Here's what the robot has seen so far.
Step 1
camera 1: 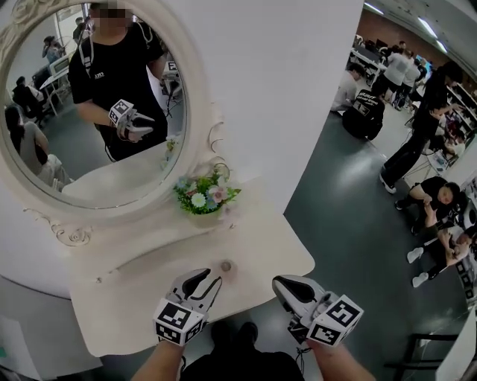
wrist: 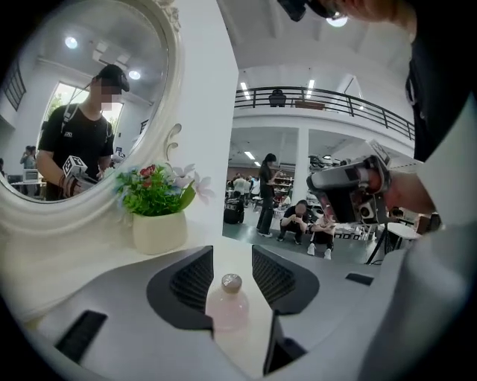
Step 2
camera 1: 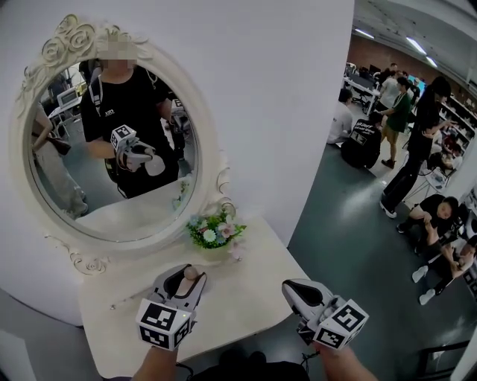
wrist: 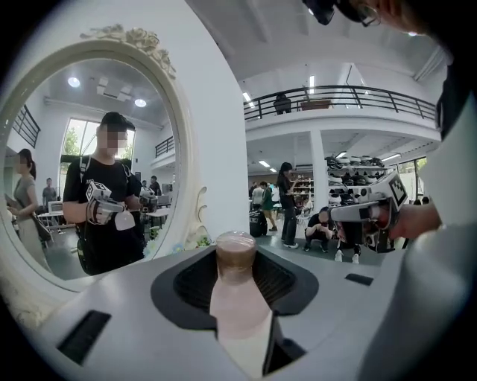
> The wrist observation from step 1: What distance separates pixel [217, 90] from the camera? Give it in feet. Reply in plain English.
The scene depth at pixel [217, 90] is 1.7 ft.
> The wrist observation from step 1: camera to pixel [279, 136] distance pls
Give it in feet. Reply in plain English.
In camera coordinates, pixel [279, 136] has a depth of 8.6 ft.
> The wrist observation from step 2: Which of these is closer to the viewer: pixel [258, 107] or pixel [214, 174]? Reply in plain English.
When pixel [258, 107] and pixel [214, 174] are compared by distance to the camera, the closer is pixel [214, 174].
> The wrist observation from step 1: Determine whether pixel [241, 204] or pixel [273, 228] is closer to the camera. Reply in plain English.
Out of pixel [241, 204] and pixel [273, 228], closest to the camera is pixel [273, 228].
